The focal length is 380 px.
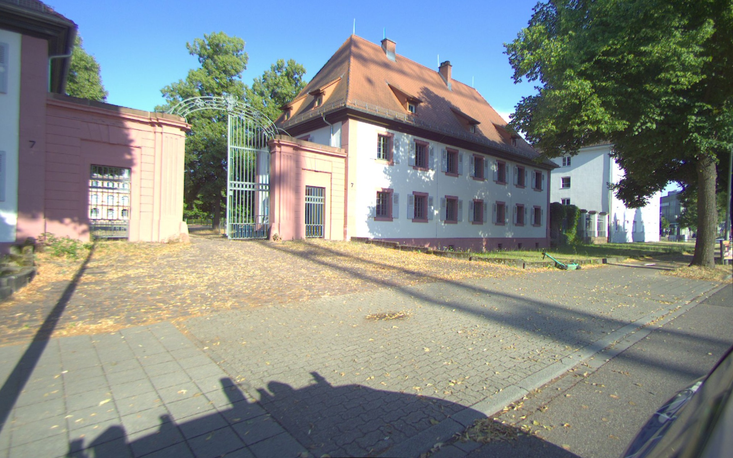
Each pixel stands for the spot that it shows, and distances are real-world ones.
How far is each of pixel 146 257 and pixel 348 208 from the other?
10.2 meters

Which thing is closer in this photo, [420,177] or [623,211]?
[420,177]

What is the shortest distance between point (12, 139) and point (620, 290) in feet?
55.0

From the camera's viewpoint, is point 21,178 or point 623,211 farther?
point 623,211

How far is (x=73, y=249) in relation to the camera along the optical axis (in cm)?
1059

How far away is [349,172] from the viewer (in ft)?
61.9

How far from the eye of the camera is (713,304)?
7.74 metres

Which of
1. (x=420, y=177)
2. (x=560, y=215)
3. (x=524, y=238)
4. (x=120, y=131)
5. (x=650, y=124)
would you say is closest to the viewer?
(x=120, y=131)

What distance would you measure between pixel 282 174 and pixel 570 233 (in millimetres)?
31169

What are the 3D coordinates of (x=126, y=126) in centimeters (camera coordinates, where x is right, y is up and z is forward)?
(-802, 324, 1295)

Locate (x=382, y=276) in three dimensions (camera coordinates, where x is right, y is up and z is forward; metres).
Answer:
(0.52, -1.21, 9.20)

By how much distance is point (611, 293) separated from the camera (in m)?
8.42

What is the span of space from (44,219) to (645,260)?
968 inches

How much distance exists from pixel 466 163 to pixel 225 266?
19.6 m

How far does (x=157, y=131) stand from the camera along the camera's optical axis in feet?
44.2

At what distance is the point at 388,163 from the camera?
2062cm

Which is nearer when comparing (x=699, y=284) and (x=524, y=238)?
(x=699, y=284)

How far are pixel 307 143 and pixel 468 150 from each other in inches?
498

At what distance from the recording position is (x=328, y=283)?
26.1ft

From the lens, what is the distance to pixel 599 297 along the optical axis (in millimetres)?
8004

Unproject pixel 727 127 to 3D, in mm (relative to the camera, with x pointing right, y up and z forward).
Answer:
(12746, 3244, 13183)

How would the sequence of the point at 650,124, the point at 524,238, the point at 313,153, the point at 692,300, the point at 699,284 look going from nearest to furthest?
the point at 692,300 < the point at 699,284 < the point at 650,124 < the point at 313,153 < the point at 524,238

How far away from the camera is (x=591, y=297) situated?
7960 millimetres
